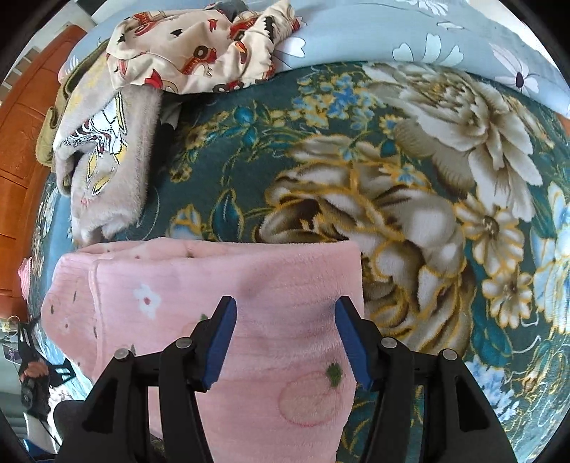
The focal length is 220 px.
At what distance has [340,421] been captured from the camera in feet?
0.361

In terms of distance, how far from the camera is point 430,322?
137mm

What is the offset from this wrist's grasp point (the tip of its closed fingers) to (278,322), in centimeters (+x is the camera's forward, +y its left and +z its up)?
(0.3, 0.4, -1.4)

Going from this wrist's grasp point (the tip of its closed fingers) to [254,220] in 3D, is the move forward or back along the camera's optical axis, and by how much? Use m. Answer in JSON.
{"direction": "forward", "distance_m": 0.067}

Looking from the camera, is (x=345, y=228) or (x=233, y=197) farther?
(x=233, y=197)

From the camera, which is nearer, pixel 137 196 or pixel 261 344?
pixel 261 344

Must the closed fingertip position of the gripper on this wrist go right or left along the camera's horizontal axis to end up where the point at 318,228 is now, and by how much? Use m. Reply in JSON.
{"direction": "right", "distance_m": 0.028}

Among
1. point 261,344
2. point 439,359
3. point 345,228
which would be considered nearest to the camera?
point 439,359

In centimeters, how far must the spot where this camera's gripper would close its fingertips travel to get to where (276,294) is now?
0.9

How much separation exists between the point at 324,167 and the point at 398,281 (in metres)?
0.118

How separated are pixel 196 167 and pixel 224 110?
0.292 feet

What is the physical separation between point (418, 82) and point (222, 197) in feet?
0.929

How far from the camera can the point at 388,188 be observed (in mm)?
170

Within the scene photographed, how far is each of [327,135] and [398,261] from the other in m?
0.136

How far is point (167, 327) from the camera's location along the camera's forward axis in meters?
0.150

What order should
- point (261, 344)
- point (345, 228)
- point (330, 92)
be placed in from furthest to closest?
point (330, 92) > point (345, 228) > point (261, 344)

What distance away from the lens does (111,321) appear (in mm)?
167

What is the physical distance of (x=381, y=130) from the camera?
0.182 meters

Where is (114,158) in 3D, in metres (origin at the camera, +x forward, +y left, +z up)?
(0.226, 0.242, 0.120)

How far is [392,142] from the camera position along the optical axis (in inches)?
6.95

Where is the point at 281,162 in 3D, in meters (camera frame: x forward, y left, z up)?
(0.202, 0.002, 0.078)

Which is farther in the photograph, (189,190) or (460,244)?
(189,190)

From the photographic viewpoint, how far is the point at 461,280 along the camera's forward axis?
0.137 metres

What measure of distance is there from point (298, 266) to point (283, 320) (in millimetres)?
36

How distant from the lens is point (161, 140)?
0.810 feet

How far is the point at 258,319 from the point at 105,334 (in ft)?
0.639

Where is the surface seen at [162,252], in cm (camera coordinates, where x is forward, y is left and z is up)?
(16.2, 10.1, -0.8)
